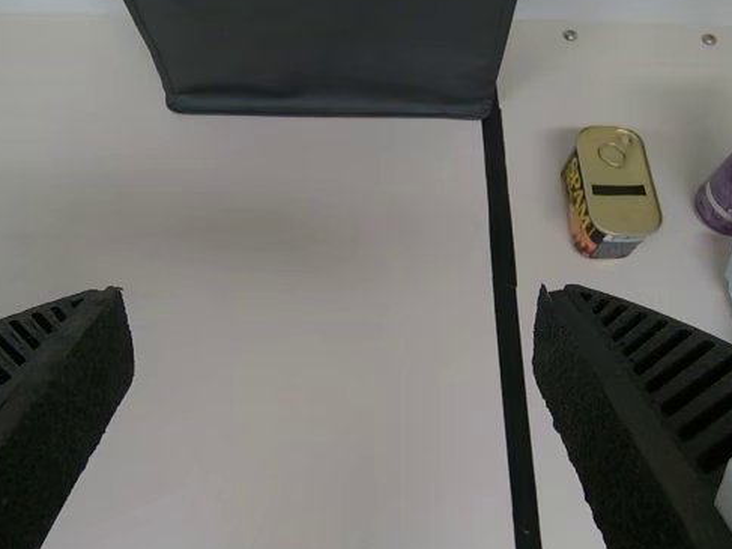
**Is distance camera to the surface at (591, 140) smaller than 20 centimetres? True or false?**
False.

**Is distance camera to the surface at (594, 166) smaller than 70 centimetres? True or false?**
True.

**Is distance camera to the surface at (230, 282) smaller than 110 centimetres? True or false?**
True.

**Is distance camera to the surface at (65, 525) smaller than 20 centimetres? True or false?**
False.

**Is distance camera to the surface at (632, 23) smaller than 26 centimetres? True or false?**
False.

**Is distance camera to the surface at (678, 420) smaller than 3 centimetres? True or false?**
False.

